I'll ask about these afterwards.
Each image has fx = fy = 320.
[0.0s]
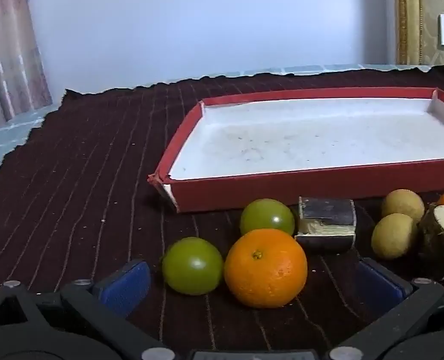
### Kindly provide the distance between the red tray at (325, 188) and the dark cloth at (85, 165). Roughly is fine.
approx. 270 millimetres

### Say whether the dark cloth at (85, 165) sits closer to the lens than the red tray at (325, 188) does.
no

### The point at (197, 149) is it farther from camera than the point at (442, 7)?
no

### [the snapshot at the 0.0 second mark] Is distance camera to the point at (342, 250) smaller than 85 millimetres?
no

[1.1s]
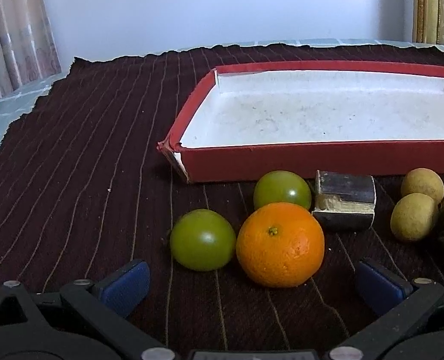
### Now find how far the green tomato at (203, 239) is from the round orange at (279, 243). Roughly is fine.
approx. 39 millimetres

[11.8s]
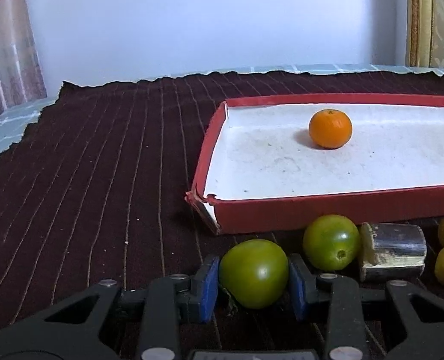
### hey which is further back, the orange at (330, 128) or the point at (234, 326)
the orange at (330, 128)

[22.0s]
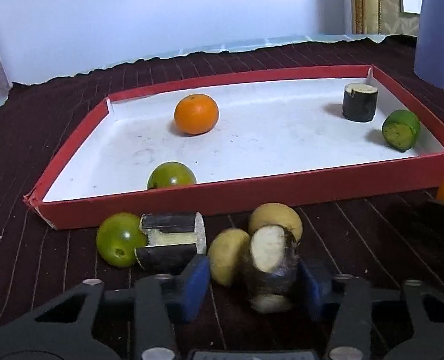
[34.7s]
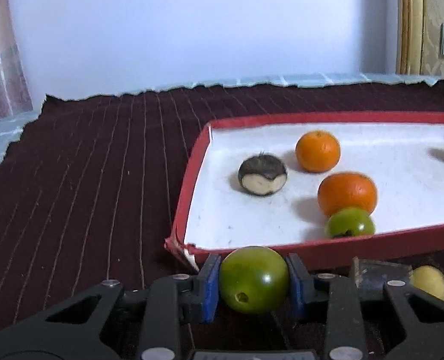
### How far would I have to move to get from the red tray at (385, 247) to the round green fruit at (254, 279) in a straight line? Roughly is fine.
approx. 101 millimetres

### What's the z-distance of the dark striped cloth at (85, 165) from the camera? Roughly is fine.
approx. 359 millimetres

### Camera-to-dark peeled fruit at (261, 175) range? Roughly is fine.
approx. 258 millimetres

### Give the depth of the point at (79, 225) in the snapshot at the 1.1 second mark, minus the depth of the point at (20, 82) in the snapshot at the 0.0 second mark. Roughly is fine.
-791 millimetres

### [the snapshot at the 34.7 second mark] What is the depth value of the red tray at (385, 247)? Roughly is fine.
approx. 175 millimetres

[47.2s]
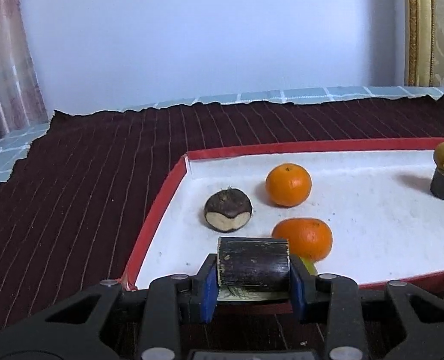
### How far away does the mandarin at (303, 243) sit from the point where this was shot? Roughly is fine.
approx. 206 millimetres

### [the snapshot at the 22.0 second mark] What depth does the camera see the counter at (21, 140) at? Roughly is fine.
approx. 392 millimetres

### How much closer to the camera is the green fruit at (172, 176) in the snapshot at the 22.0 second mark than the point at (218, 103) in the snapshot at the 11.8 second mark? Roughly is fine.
252 millimetres

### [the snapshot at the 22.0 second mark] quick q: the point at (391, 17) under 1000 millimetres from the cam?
yes

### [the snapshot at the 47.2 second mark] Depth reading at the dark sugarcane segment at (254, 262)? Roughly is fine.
approx. 130 millimetres

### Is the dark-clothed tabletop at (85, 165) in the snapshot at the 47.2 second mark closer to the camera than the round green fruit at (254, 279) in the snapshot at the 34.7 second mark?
no

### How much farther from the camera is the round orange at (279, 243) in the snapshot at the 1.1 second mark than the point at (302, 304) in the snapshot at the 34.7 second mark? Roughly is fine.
43 millimetres

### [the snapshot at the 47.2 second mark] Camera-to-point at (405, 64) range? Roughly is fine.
approx. 666 millimetres

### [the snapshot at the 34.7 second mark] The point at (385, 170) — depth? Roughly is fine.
approx. 280 millimetres

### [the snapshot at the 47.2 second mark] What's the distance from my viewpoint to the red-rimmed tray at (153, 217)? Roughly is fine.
approx. 263 millimetres

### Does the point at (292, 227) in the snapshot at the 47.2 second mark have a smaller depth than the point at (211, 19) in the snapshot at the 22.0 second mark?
yes

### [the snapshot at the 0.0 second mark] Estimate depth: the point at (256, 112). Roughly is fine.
approx. 379 millimetres

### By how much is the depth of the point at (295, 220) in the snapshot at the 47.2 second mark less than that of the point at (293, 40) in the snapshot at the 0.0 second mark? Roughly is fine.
640 millimetres

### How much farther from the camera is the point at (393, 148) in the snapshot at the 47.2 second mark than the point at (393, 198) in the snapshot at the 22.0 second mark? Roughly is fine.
117 millimetres

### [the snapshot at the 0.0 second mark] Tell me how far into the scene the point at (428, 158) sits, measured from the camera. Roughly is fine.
approx. 258 millimetres

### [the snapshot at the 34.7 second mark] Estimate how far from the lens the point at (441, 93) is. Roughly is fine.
approx. 482 millimetres

